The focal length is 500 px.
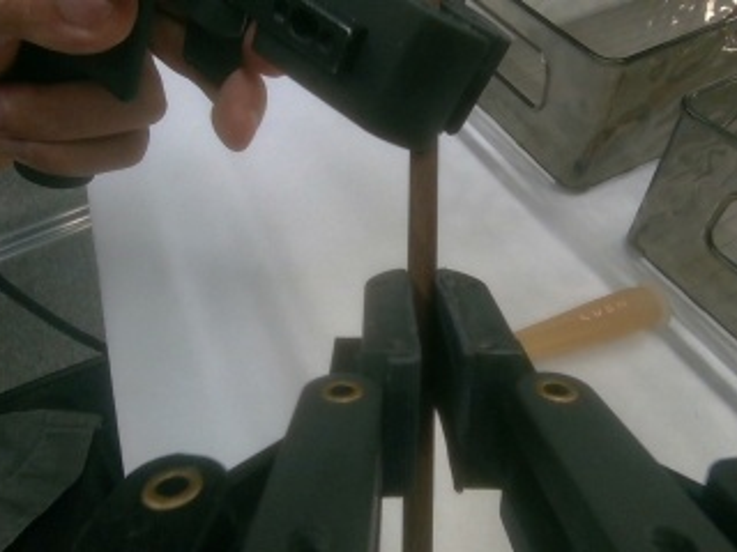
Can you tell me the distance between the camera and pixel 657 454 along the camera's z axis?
180 millimetres

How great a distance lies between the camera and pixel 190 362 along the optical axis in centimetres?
22.4

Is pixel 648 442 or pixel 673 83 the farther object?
pixel 673 83

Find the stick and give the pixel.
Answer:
(422,208)

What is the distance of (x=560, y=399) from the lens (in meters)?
0.067

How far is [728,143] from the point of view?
0.167 meters

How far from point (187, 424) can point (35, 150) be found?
0.116 m

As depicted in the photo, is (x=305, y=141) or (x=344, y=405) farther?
(x=305, y=141)

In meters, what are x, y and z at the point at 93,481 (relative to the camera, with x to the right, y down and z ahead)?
(-0.143, 0.107, 0.260)

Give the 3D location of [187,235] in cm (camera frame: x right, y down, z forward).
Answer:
(-9.8, -2.2, 27.2)

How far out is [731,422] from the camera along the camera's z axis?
0.603ft

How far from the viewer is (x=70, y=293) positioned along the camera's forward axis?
44.02 inches

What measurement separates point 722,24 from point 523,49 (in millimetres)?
82

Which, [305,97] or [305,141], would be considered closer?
[305,141]

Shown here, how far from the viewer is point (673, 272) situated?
216 mm

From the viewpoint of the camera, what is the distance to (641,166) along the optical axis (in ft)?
0.880

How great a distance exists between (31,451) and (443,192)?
268 mm

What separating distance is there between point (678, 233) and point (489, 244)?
0.265ft
